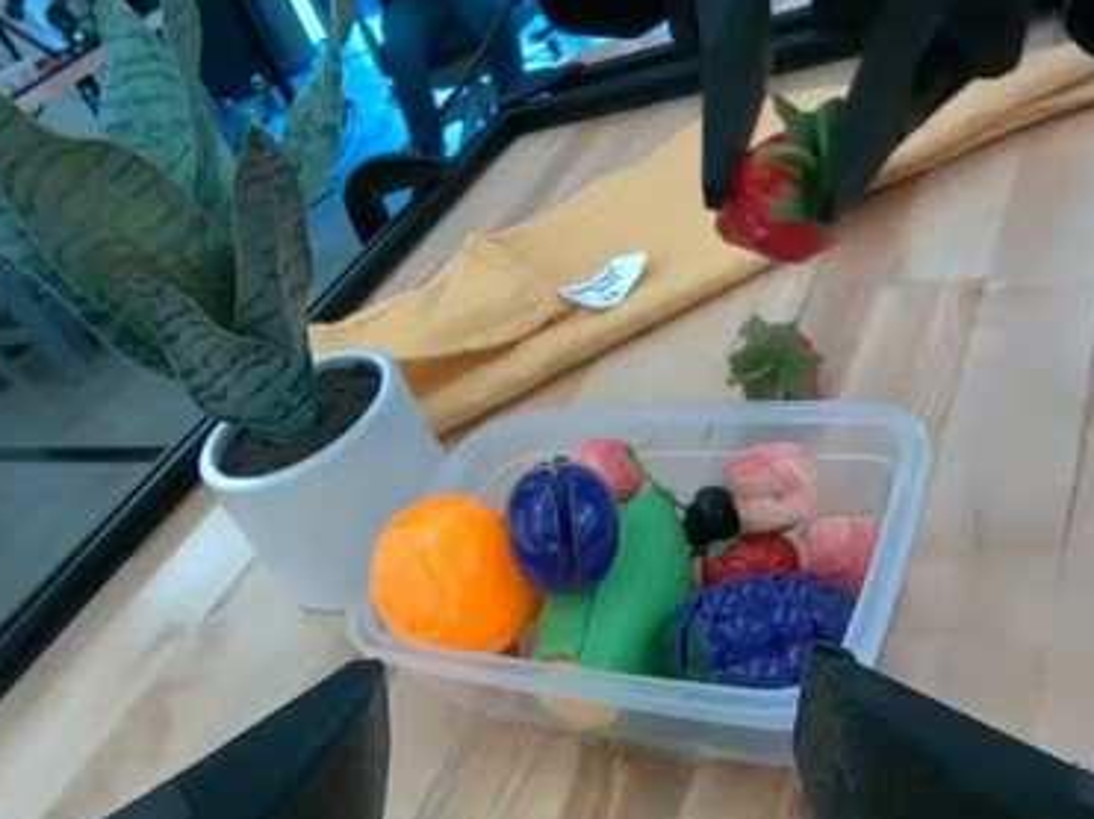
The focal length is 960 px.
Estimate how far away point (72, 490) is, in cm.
285.1
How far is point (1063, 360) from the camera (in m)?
0.356
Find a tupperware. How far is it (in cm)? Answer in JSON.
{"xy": [862, 464], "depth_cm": 30.2}
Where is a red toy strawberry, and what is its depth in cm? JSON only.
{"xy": [774, 201], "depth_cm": 22.9}
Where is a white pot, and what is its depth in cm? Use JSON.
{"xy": [316, 464], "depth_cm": 37.0}
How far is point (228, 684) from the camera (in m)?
0.415
